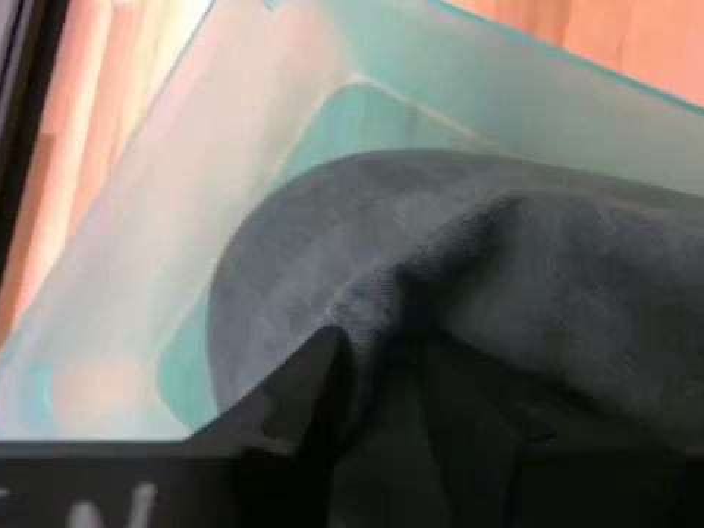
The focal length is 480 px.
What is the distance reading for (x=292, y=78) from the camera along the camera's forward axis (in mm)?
208

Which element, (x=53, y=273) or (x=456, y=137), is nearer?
(x=456, y=137)

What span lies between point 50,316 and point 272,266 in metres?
0.174

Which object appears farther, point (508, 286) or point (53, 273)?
point (53, 273)

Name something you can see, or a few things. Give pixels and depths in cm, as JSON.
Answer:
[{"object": "gray hat", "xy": [527, 279], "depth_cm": 9.4}]

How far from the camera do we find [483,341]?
9.5 cm

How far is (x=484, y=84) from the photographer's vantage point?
0.177 meters

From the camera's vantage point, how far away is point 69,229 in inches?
9.69

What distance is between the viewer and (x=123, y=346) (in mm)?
222

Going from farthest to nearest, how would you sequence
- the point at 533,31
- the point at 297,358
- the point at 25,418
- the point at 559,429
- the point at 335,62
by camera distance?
the point at 25,418 → the point at 335,62 → the point at 533,31 → the point at 297,358 → the point at 559,429

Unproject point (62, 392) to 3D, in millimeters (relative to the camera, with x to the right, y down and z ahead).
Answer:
(-146, 65, 233)

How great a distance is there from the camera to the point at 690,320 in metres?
0.088

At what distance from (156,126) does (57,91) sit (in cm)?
8.3

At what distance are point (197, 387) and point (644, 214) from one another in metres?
0.178

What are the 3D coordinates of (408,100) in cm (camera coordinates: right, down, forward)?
(2.2, -6.4, 18.7)

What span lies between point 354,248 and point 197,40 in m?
0.181

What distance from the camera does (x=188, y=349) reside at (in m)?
0.209

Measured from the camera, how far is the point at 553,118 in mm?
167
